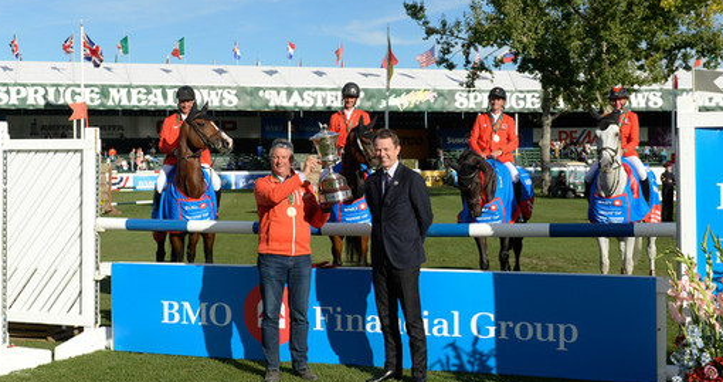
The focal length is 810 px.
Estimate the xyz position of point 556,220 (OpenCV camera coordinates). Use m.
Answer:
(4.19, 0.64, 17.35)

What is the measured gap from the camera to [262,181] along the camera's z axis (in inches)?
217

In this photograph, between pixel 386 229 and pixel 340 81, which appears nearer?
pixel 386 229

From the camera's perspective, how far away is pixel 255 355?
6066 millimetres

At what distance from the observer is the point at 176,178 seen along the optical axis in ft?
26.8

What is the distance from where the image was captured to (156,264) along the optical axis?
21.1 feet

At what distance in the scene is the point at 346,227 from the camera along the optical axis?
19.6 feet

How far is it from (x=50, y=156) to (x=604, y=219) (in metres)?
5.16

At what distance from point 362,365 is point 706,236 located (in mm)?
2581

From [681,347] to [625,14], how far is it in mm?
22322

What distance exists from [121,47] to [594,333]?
38055 mm

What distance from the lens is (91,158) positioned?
21.7ft

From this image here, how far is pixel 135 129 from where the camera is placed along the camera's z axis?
136 ft

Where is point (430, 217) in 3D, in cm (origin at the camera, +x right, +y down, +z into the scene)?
(45, 18, 535)

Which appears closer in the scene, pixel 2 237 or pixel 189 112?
pixel 2 237

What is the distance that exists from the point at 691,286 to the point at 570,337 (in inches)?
52.1

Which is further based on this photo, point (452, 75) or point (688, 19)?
point (452, 75)

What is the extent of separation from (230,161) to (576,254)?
79.9 feet

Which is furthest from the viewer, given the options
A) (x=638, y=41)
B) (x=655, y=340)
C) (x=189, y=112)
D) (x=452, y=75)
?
(x=452, y=75)

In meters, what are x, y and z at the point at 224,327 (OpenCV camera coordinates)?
(-1.02, 1.02, 6.15)

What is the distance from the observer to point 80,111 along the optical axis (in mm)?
21775

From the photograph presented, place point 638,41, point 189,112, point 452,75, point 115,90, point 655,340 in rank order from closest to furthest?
point 655,340 < point 189,112 < point 638,41 < point 115,90 < point 452,75

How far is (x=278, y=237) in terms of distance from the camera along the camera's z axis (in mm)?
5465
